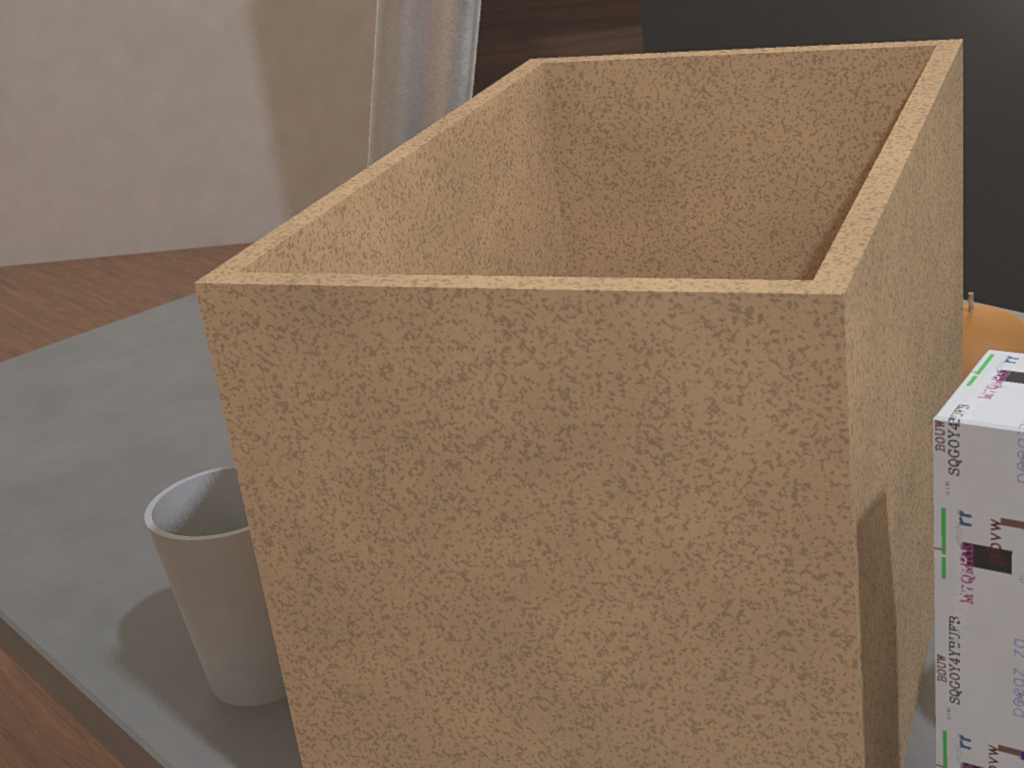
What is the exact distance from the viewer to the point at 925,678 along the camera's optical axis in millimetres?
586

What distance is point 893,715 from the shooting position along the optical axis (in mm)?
508

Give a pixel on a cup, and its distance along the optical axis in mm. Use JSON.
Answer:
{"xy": [218, 584], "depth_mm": 593}

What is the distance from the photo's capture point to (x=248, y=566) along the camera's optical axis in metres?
0.592

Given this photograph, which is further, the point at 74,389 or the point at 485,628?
the point at 74,389

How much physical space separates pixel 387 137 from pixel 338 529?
1.206ft

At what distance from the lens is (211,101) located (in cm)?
321.6

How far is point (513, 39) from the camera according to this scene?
2.015m

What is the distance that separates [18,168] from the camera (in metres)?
3.315

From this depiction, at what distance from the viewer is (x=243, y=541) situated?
586 millimetres

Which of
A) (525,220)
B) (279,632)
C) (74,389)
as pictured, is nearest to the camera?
(279,632)

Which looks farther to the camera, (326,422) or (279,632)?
(279,632)

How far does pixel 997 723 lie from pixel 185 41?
300.4cm

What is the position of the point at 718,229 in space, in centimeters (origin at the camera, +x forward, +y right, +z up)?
(69.8, 9.8, 7.3)

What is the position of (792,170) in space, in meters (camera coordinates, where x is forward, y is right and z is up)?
(0.672, 0.129, 0.098)

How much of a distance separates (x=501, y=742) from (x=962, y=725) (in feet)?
0.506

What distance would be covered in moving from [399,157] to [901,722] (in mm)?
281

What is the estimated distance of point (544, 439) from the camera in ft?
1.421
